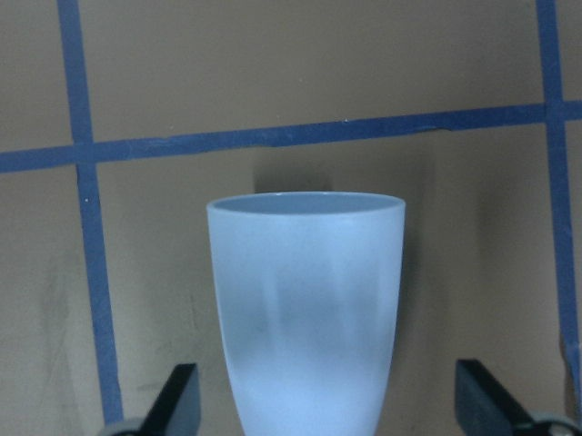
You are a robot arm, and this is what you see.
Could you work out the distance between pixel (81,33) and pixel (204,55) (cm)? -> 6.0cm
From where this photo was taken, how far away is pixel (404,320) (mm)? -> 217mm
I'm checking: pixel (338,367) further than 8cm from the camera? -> yes
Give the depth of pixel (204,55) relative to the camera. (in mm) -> 207mm
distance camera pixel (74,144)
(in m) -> 0.206m
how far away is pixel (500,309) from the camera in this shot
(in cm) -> 21.9cm
